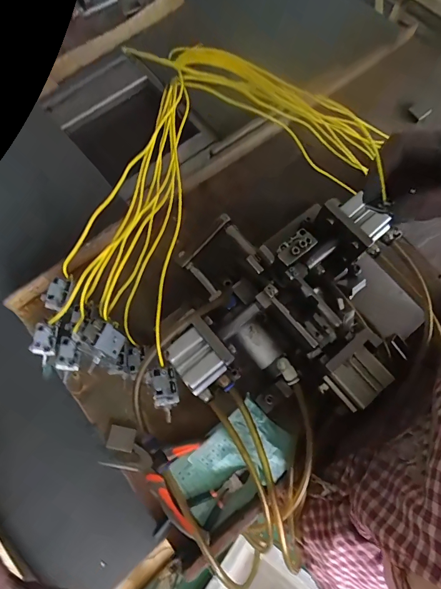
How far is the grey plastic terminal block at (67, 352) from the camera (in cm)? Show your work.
Edges: (67, 336), (67, 371)
Physical span ≈ 4.1 cm
Span in the image = 371 − 336 = 35 px
Focal length ≈ 360 px
Depth = focal length × physical span / span in the image = 360 × 4.1 / 35 = 42.2 cm
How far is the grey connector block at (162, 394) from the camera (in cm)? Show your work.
Edges: (152, 368), (171, 422)
Physical span ≈ 5.8 cm
Span in the image = √((171 − 152)² + (422 − 368)²) = 57 px
Depth = focal length × physical span / span in the image = 360 × 5.8 / 57 = 36.6 cm
